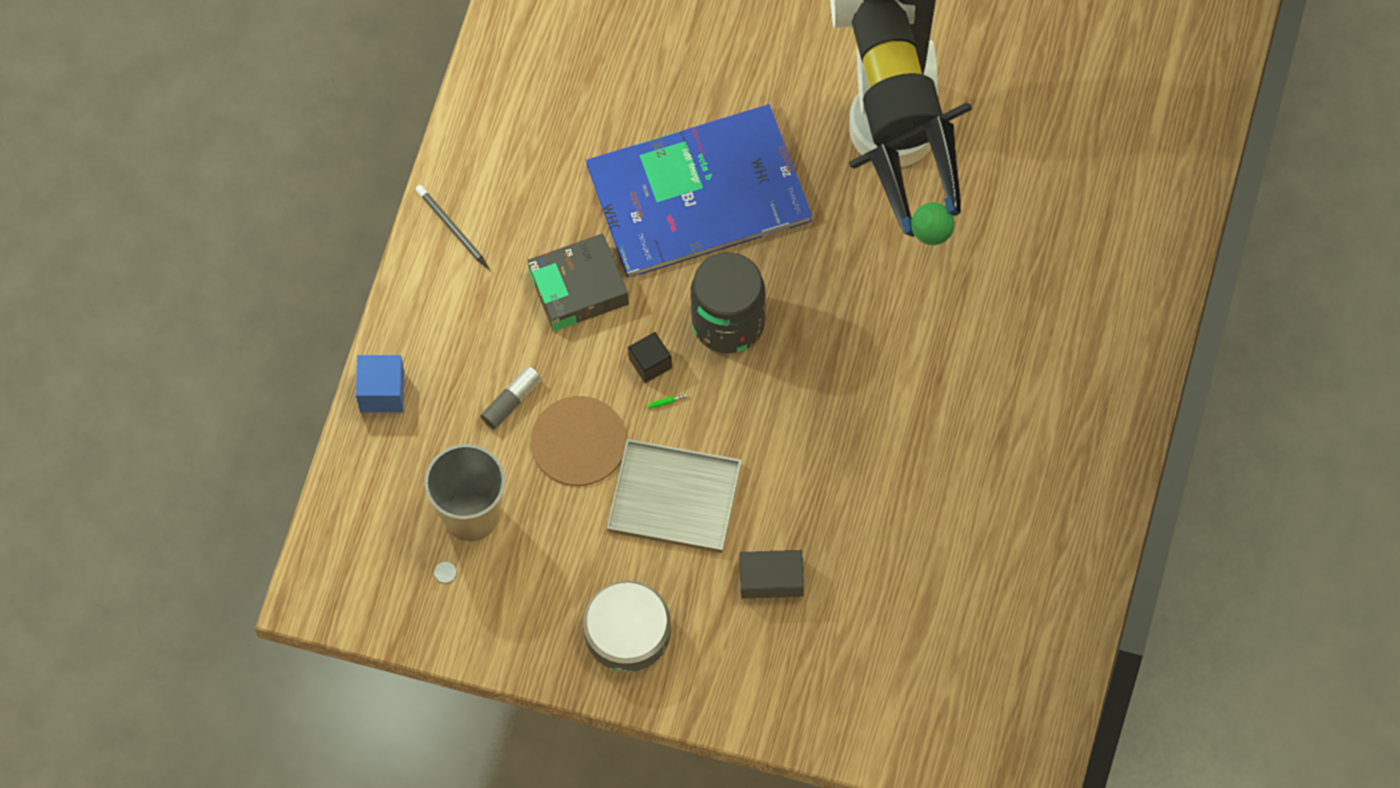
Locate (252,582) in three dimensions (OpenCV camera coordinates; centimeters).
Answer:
(-51.6, 21.7, 446.5)

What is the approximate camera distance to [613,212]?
3952 millimetres

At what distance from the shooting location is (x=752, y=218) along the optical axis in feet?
12.952

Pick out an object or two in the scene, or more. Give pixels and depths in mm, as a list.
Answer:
- coaster (578,440): 3865 mm
- can (627,626): 3755 mm

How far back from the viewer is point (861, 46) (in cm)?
361.7

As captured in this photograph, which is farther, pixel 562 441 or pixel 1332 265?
pixel 1332 265

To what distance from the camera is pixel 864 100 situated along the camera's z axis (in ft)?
11.805

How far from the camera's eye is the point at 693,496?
384.1 cm

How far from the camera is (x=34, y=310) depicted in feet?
15.099

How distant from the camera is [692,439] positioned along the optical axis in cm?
386.8

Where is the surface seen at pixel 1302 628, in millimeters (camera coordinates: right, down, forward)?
(689, 268, 4428)

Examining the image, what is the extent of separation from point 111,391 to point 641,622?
1050 millimetres

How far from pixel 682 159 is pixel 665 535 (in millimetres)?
409

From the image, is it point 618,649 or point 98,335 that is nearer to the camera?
point 618,649

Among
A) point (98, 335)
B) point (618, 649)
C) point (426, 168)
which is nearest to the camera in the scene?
point (618, 649)

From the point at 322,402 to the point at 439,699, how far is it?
39.6 cm

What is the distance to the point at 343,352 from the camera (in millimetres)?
4576

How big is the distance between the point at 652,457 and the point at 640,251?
8.75 inches
